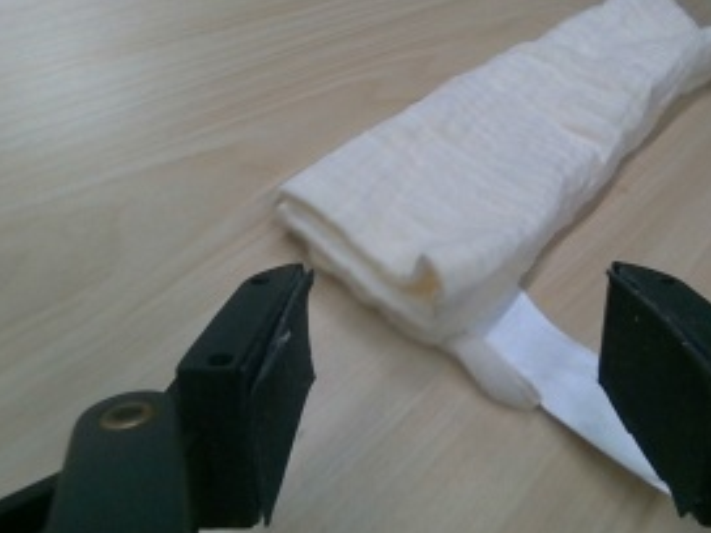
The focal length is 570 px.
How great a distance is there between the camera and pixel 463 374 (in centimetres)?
16.9

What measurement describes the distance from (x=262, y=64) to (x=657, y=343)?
0.673 ft

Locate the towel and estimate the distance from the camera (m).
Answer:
(503, 173), 0.201 m

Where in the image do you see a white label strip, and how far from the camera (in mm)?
(568, 393), 167 mm

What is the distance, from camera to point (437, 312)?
0.164m

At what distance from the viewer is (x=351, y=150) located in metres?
0.195

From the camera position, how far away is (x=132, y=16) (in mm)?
242

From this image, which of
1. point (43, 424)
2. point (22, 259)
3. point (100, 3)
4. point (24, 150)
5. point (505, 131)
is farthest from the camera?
point (100, 3)

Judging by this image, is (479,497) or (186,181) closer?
(479,497)

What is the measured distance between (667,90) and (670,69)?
0.40 inches

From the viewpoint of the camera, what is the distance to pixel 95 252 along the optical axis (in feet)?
0.566

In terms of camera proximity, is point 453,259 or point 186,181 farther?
point 186,181

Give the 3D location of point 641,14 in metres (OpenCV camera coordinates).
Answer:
(0.154, -0.136, 0.291)

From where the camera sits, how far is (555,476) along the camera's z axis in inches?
6.07

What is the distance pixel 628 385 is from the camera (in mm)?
89

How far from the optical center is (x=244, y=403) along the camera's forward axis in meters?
0.071

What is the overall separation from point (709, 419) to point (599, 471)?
102mm

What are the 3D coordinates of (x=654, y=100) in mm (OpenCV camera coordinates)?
(139, -77, 251)

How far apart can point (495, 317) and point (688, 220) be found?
0.118 meters
